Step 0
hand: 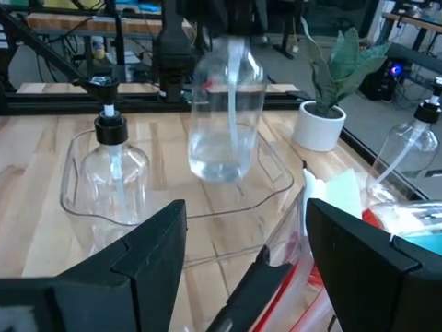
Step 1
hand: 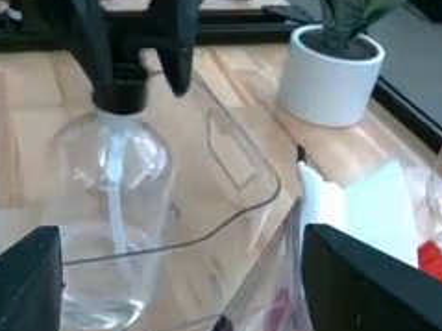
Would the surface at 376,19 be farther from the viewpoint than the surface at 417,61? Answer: nope
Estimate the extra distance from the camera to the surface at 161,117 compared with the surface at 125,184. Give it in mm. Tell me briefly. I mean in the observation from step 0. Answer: Estimated 401 mm.
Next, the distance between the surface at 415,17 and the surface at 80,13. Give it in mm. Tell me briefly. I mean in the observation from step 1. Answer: Straight line: 3872 mm.
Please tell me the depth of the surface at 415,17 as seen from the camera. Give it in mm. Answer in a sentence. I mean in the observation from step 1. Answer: I'd say 3843 mm.
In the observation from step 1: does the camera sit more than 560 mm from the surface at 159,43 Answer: nope
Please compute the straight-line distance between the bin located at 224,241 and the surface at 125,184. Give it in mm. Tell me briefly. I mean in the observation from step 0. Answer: roughly 175 mm
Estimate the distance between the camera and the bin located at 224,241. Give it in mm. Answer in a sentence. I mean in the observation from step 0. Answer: I'd say 404 mm.
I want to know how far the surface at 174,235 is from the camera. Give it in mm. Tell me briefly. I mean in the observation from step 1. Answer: 467 mm, roughly.
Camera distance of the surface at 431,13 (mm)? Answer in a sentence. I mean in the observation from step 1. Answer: I'd say 3829 mm.
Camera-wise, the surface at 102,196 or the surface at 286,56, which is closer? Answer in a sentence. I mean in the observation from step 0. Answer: The surface at 102,196 is in front.
